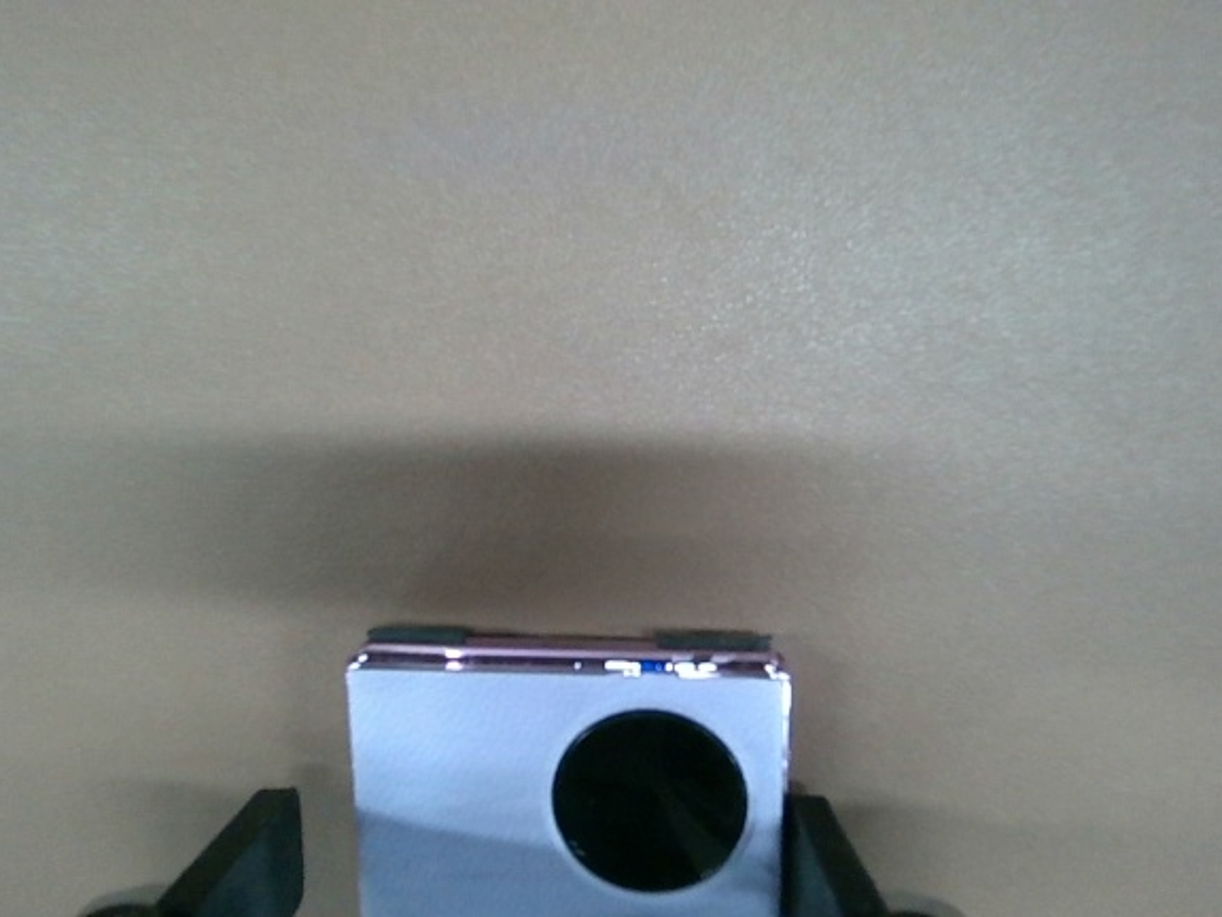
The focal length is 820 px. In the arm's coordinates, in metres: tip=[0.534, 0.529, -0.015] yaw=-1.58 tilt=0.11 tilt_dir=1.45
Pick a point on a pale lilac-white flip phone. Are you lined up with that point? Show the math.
Pale lilac-white flip phone: pixel (474, 852)
Going straight down, the gripper lands at: (549, 811)
Gap right in the picture ≈ -0.009 m
Gap up in the picture ≈ 0.004 m
Picture right, in the arm's axes = (cos(yaw), sin(yaw)) = (cos(-1.58), sin(-1.58)) = (-0.009, -1.000)
Picture up, in the arm's axes = (-sin(yaw), cos(yaw)) = (1.000, -0.009)
Move = gap right × picture right + gap up × picture up = -0.009 × (-0.009, -1.000) + 0.004 × (1.000, -0.009) = (0.004, 0.009) m
New position = tip + move = (0.534, 0.529) + (0.004, 0.009) = (0.538, 0.538) m
Distance to move = √(0.004² + 0.009²) = 0.010 m
Lined up (within 0.02 m)? 0.010 < 0.02, so yes
